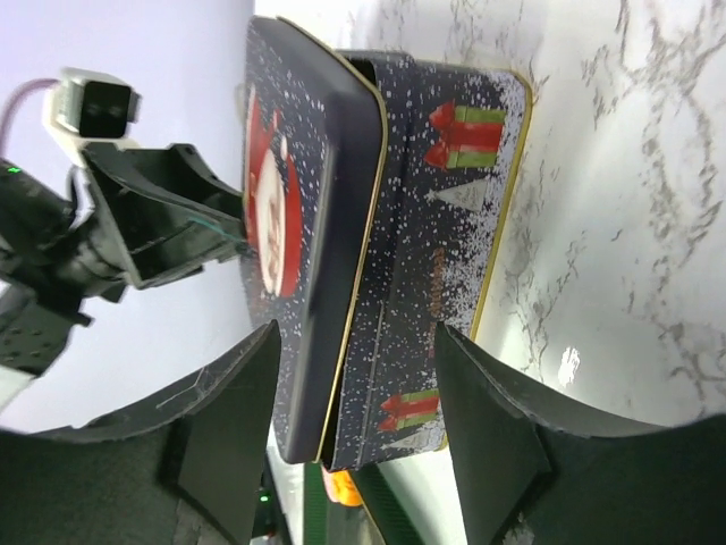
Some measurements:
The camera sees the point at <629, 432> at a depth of 6.2 centimeters.
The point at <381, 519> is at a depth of 24.4 centimeters.
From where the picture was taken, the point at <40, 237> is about 32.8 centimeters away.
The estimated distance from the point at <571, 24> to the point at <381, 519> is 24.4 centimeters.
